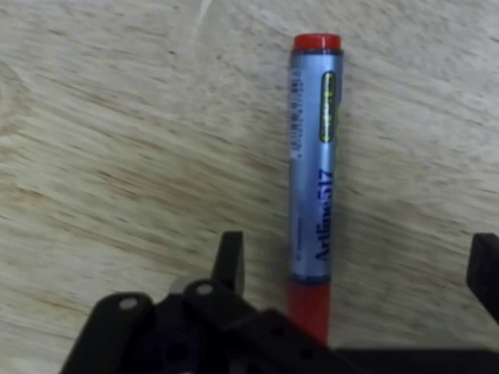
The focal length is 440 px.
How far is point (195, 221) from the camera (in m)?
0.182
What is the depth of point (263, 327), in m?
0.093
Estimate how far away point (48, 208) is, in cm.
17.9
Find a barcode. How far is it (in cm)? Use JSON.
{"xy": [295, 75], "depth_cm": 15.3}
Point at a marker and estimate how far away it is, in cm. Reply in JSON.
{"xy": [316, 52], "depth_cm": 14.8}
